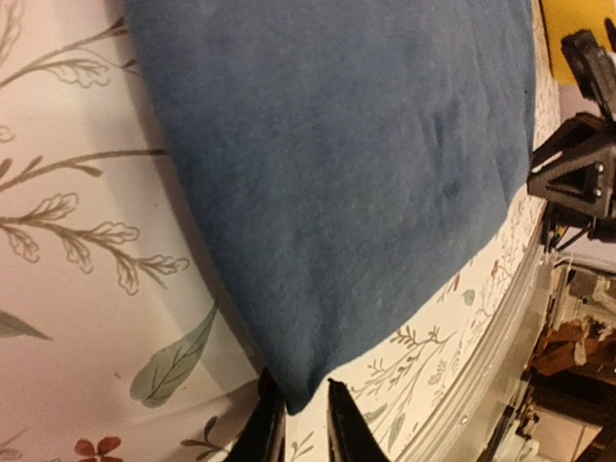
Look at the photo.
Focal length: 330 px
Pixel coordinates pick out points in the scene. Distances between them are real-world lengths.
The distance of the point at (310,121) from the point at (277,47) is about 2 centimetres.
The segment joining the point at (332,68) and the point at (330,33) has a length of 1 centimetre.
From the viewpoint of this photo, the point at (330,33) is 7 centimetres away.
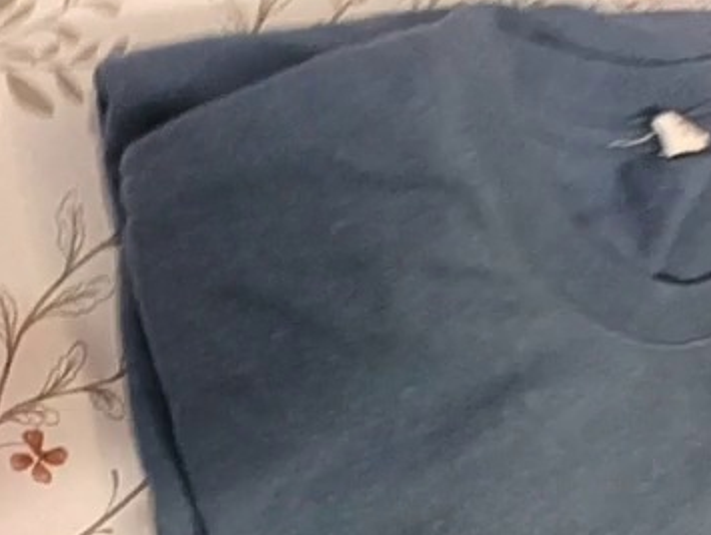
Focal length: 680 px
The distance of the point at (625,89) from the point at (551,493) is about 13 centimetres.
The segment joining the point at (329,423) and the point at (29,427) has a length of 7 centimetres.
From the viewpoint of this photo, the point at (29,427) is 14 centimetres away.
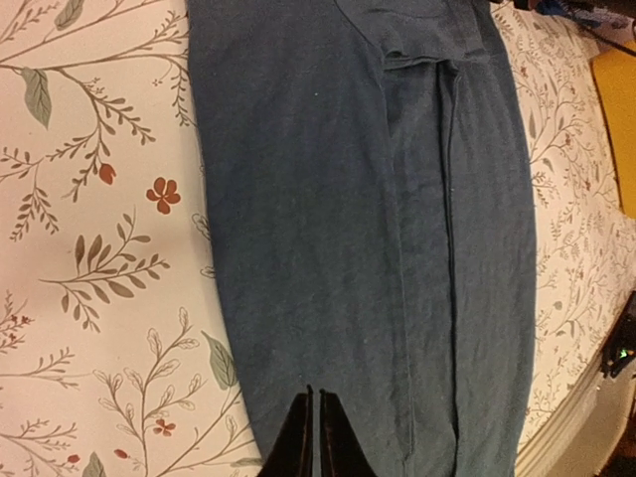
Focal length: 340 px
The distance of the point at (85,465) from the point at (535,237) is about 38 centimetres.
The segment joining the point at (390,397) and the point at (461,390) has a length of 7 centimetres.
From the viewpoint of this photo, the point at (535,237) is 26 centimetres away.
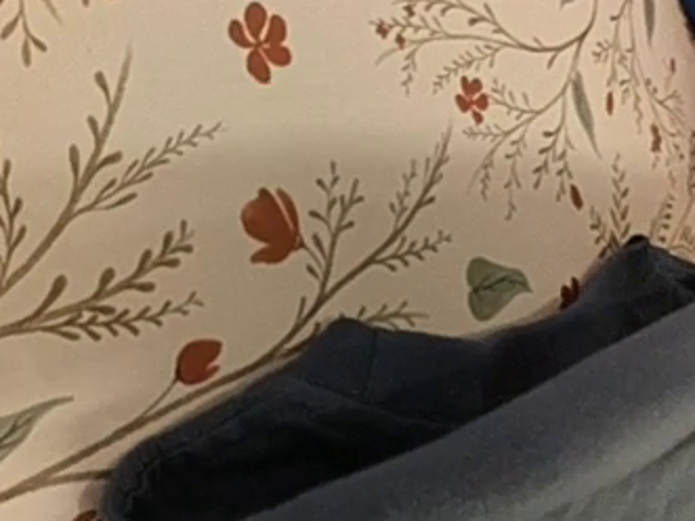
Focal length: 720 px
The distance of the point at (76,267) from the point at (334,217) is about 6 centimetres.
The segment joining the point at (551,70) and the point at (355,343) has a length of 13 centimetres.
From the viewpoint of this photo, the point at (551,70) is 23 centimetres away.
